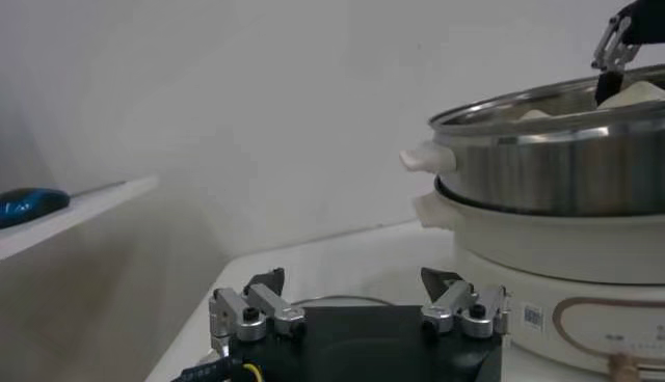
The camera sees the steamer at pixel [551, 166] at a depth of 9.4 in.
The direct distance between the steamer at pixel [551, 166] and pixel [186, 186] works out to 24.9 in.
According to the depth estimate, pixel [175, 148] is 26.1 in from the camera.
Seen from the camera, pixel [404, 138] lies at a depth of 25.7 in.
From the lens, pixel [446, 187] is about 13.9 in away.
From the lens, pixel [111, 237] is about 28.1 in away.
